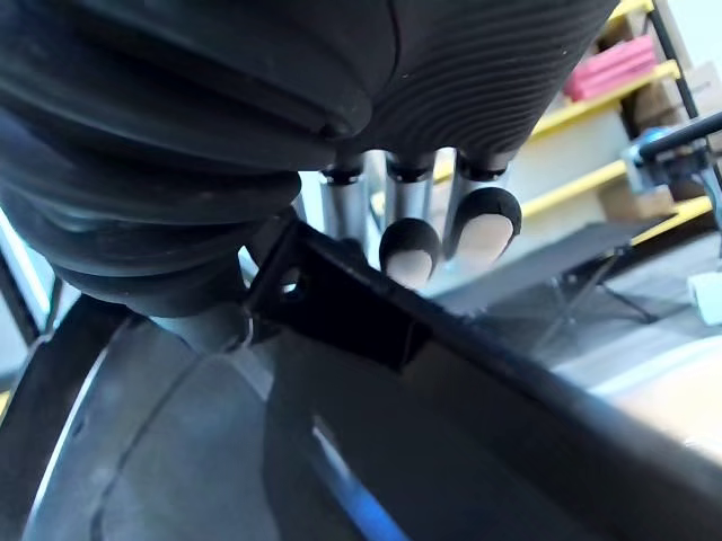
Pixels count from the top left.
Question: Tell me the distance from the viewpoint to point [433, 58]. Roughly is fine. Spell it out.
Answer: six centimetres

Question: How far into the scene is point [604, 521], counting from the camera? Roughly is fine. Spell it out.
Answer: seven centimetres

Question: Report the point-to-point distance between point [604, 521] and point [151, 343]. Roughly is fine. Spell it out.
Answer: sixteen centimetres

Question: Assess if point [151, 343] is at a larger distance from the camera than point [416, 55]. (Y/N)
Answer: Y

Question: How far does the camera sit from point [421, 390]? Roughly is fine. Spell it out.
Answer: ten centimetres

